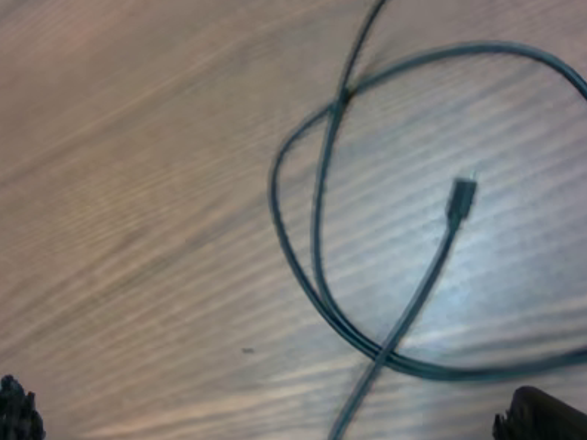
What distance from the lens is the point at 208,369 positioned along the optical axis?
29.1 centimetres

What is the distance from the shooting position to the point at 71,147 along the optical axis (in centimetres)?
36.8

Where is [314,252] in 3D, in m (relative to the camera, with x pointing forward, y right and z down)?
(0.285, 0.012, 0.019)

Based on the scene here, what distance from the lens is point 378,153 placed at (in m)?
0.287

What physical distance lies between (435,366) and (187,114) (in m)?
0.229

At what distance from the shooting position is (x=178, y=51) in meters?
0.353

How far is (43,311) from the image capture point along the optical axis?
1.124 ft

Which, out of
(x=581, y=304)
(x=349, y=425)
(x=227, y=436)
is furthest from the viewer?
(x=227, y=436)

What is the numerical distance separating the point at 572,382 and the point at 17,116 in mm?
433

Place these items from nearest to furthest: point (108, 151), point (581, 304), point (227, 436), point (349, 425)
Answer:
point (581, 304) < point (349, 425) < point (227, 436) < point (108, 151)

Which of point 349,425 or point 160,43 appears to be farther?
point 160,43

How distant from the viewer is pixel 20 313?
1.147ft

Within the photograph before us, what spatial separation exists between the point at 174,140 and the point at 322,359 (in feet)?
0.593

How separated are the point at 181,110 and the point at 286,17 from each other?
96 mm

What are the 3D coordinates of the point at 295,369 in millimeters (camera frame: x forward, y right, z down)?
(274, 1, 86)

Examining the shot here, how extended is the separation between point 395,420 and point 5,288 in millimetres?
301

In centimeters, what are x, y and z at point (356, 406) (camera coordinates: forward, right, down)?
(25.9, 3.4, 10.1)

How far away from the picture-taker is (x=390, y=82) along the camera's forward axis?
0.294m

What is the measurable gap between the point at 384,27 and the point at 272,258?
0.159 m

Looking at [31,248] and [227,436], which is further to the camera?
[31,248]

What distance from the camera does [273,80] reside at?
321mm

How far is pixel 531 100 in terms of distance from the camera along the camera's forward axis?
0.872 ft

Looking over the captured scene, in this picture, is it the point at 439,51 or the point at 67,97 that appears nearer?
the point at 439,51
